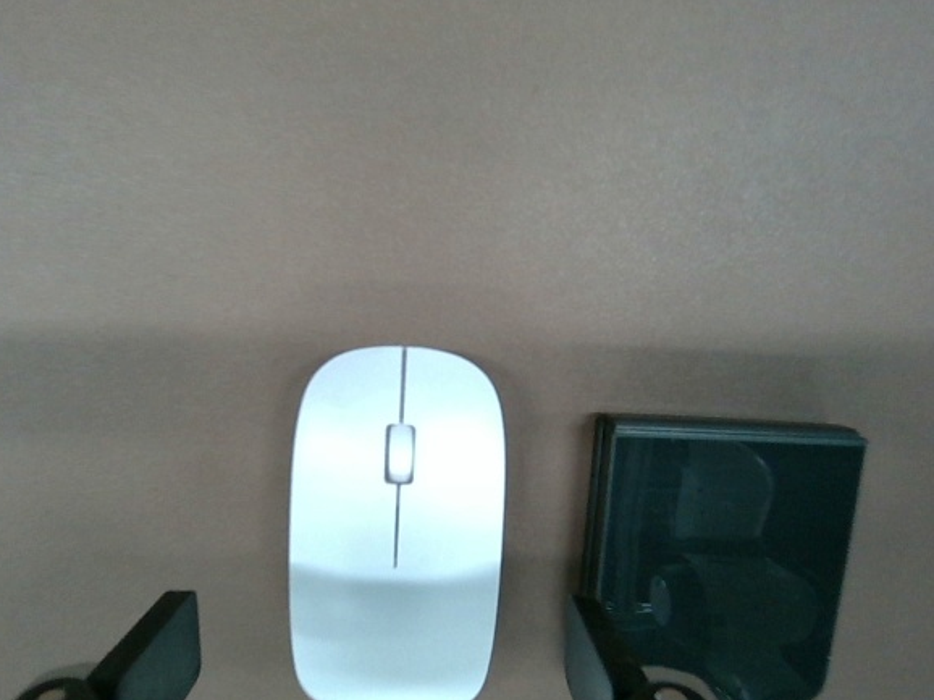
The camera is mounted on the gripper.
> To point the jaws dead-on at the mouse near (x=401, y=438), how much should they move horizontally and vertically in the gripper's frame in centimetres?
Roughly 0.5 centimeters to the right and 5.1 centimeters up.
